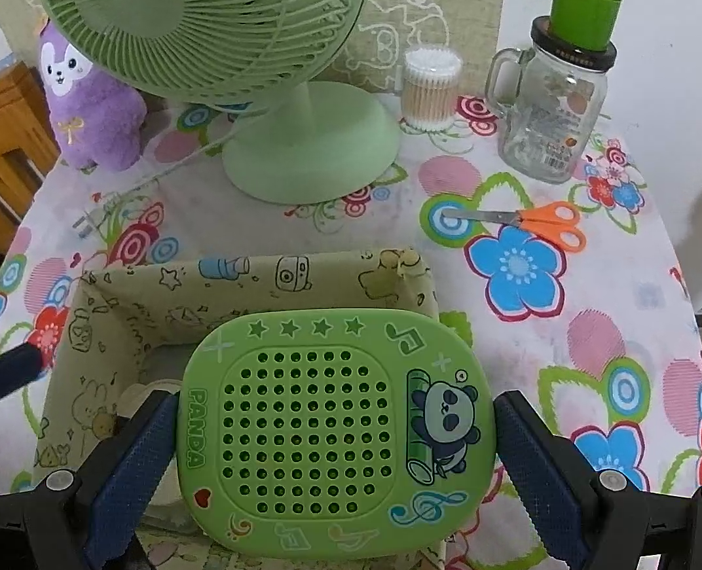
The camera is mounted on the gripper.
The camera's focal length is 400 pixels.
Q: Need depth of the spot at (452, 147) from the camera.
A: Maybe 364 millimeters.
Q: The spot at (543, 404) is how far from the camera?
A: I'd say 239 millimeters.
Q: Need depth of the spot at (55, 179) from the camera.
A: Approximately 397 millimeters.
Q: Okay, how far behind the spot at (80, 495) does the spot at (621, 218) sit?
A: 254 millimeters.
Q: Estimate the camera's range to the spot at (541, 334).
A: I'd say 265 millimeters.
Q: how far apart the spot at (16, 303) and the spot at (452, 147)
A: It's about 468 millimeters.
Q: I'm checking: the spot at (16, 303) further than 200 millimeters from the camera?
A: yep
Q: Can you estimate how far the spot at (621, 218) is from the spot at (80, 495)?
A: Somewhere around 414 millimeters.
